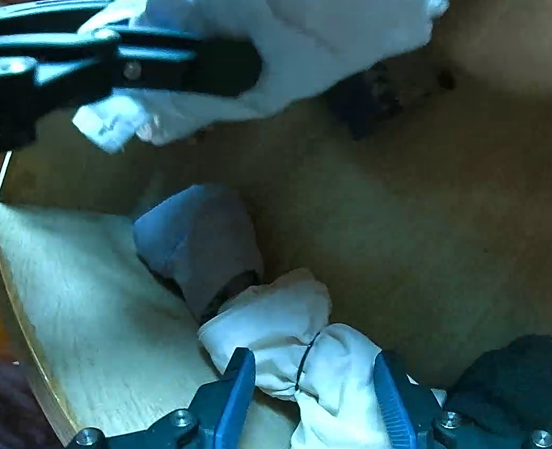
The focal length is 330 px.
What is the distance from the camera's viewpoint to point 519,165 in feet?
0.527

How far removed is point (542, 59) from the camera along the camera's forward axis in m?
0.156

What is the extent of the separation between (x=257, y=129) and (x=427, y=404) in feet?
0.718

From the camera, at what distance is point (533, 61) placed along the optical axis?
16.0 cm

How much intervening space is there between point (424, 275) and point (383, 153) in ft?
0.273

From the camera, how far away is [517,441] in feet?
0.172

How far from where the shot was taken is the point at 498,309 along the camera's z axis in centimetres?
15.1

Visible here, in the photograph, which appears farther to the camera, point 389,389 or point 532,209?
point 532,209

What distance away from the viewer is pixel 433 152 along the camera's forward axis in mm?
189

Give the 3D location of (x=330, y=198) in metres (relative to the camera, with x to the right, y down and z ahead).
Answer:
(0.036, -0.018, 0.215)

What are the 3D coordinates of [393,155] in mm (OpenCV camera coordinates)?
(75, -47, 201)

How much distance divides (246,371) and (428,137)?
17.9 centimetres

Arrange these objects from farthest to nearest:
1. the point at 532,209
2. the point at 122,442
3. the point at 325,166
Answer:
the point at 325,166
the point at 532,209
the point at 122,442

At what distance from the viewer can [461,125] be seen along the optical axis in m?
0.183

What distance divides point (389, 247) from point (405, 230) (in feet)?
0.048

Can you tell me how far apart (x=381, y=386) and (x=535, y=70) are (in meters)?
0.235

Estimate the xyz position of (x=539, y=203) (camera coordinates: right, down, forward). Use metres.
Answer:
(0.158, -0.019, 0.151)

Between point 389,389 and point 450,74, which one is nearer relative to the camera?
point 389,389

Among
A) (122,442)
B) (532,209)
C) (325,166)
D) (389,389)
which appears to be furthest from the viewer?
(325,166)

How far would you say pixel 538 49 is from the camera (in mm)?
158

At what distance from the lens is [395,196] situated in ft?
0.642

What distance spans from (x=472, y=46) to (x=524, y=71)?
0.140ft

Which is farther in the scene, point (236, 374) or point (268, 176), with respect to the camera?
point (268, 176)
